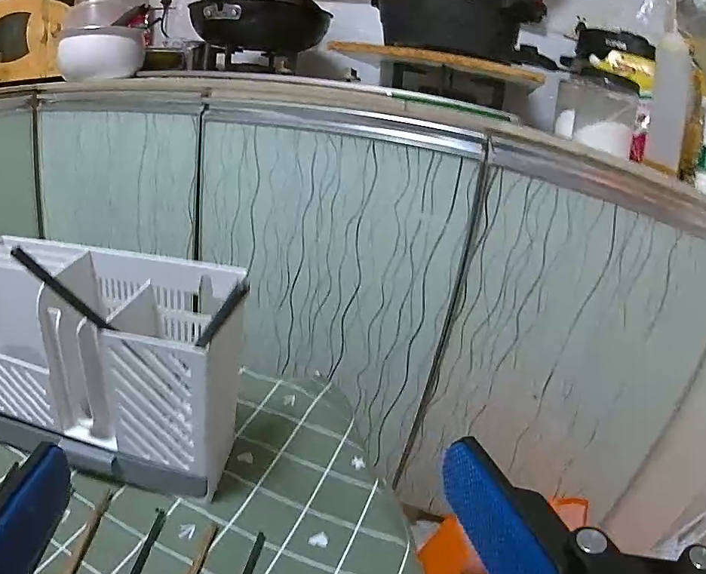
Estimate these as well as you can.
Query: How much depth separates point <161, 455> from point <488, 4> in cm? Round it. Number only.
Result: 39
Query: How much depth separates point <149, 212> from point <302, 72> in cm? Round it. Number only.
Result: 38
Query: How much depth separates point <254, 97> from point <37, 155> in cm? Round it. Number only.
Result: 16
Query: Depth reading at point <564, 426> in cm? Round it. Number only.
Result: 68
